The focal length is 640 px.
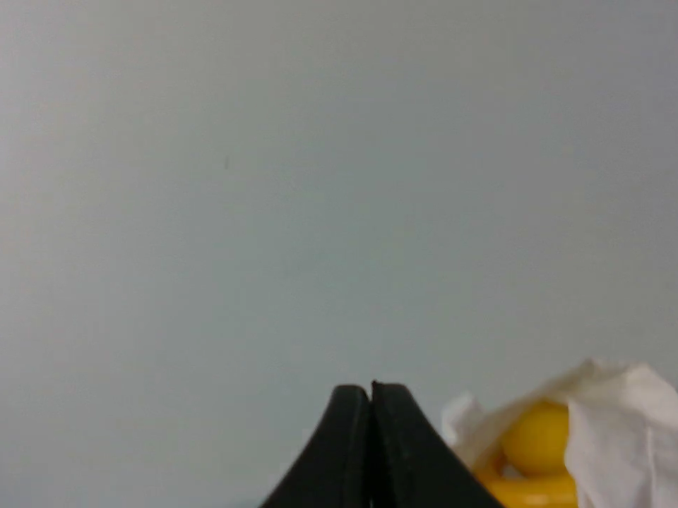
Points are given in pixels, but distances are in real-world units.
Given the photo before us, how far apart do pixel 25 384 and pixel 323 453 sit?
25.29 inches

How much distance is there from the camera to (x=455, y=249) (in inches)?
21.25

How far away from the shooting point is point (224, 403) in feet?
2.076

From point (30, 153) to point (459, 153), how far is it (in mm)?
343

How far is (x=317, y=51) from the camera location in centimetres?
47.5

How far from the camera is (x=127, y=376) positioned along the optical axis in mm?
624

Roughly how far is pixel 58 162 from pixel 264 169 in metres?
0.167

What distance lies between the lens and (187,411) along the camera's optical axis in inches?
25.31

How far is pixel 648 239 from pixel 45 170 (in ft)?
1.629

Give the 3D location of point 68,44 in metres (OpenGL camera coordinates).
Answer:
(-0.200, 0.156, -0.477)

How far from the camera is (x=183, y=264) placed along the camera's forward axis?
0.561 metres

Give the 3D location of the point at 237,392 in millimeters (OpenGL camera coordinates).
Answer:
(-99, -136, -626)

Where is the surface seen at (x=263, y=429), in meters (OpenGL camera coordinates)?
(-0.077, -0.178, -0.648)

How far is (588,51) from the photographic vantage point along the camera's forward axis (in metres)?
0.467

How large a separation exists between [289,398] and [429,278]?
189 mm

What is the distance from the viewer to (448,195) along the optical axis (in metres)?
0.519

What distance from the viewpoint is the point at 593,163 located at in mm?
502

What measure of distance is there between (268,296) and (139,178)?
149 millimetres
